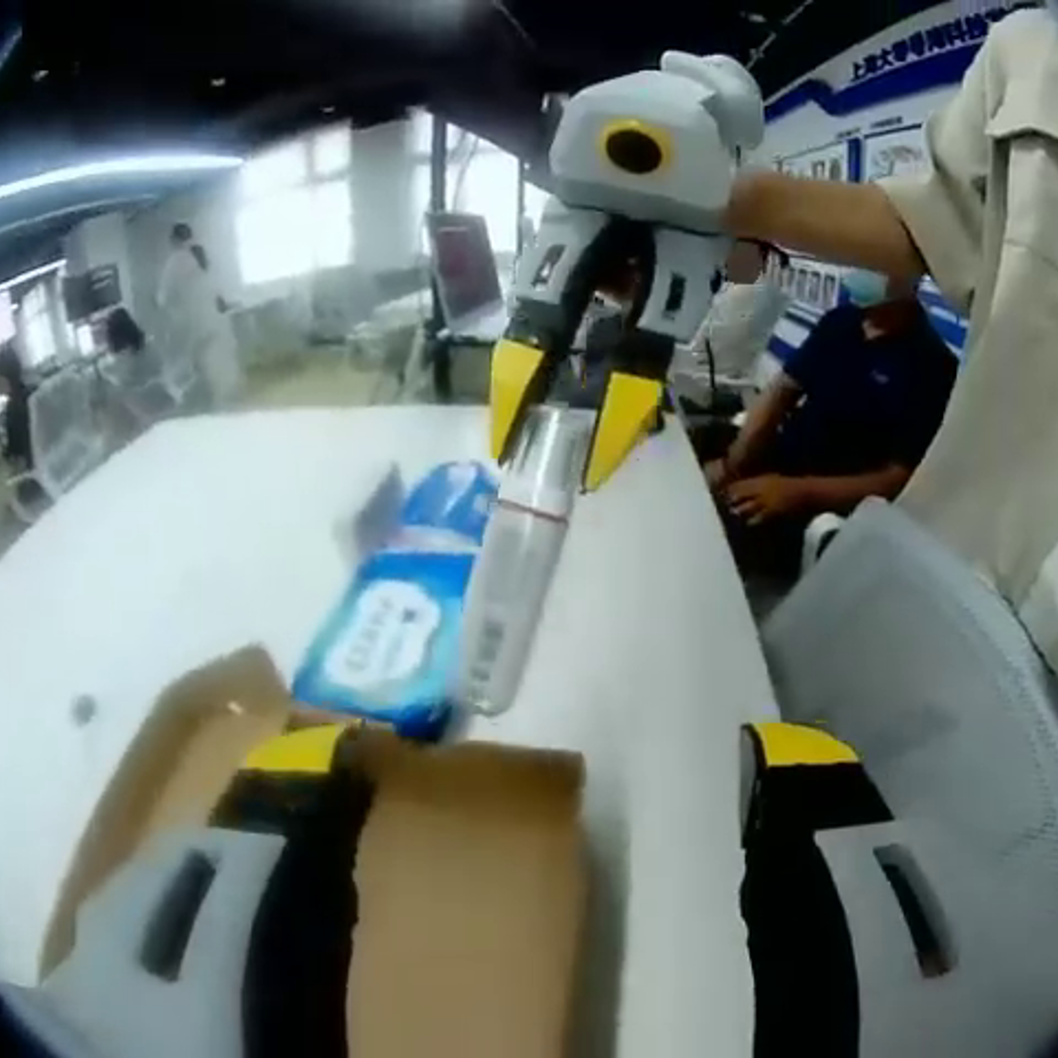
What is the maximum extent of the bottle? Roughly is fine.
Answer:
123 mm.
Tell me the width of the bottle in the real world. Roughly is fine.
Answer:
28 mm.
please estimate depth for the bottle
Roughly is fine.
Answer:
166 mm.
